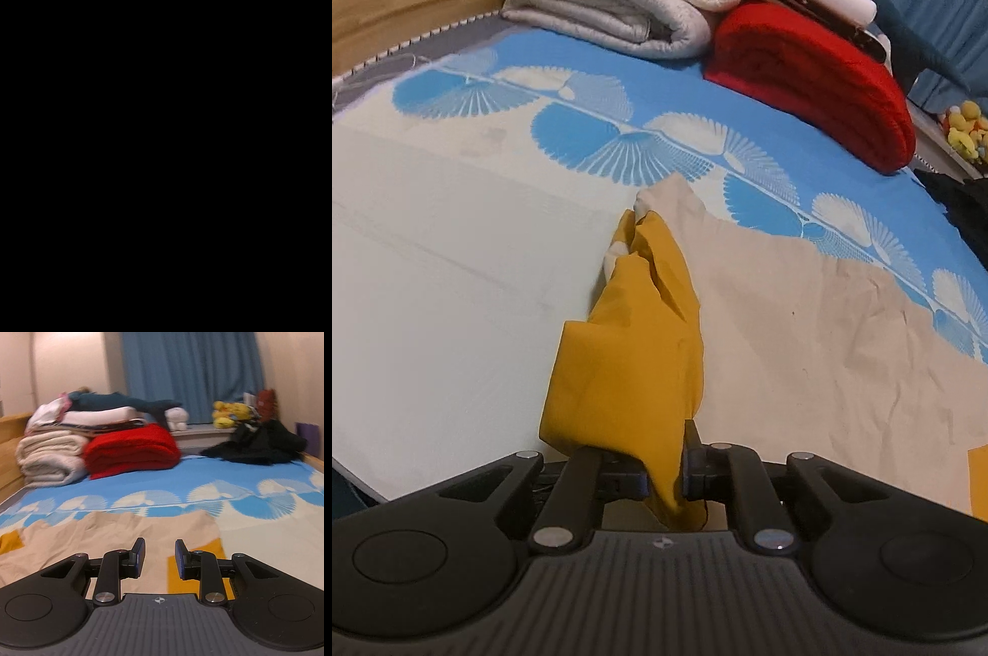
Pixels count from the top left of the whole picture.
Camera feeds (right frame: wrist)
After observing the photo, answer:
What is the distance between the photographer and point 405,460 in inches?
8.50

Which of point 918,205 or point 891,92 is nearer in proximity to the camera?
point 891,92

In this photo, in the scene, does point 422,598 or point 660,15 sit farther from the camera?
point 660,15

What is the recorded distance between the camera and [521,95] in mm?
507

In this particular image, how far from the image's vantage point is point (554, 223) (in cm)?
38.0

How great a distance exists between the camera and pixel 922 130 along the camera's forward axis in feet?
3.46

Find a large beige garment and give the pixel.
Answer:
(852, 344)

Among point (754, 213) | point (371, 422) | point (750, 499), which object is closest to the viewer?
point (750, 499)

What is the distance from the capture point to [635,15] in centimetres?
65.7

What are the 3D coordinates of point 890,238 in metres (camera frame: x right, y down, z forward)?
(0.464, -0.182, 0.634)

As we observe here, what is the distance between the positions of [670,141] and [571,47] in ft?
1.45

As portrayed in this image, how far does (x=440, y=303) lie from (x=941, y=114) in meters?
2.39

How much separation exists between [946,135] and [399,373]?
1.93m

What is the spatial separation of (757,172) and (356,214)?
58.6 centimetres

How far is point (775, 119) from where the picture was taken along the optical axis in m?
0.75

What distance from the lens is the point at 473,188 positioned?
1.221 feet

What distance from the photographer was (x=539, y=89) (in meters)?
0.53

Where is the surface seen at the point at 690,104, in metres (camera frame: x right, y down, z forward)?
(0.058, -0.446, 0.649)
